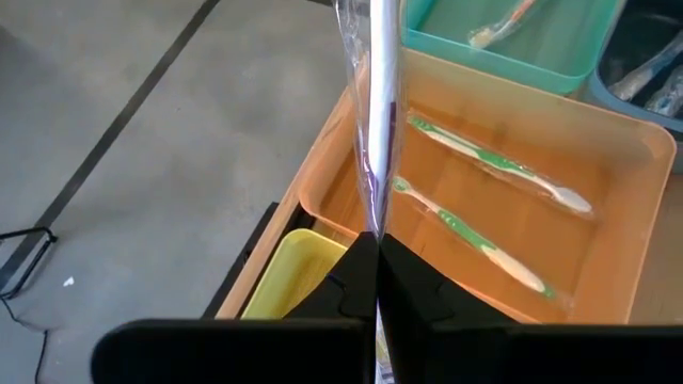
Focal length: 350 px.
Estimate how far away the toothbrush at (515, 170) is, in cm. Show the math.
Real size ≈ 18.9 cm
Opposite edges: (408, 117), (592, 209)
Size in the image = √((592 − 408)² + (209 − 117)²) = 206 px
Distance = focal length × real size ÷ size in the image = 350 × 18.9 ÷ 206 = 32.1 cm
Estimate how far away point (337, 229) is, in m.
0.300
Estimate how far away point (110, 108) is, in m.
1.602
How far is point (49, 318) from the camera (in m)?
1.267
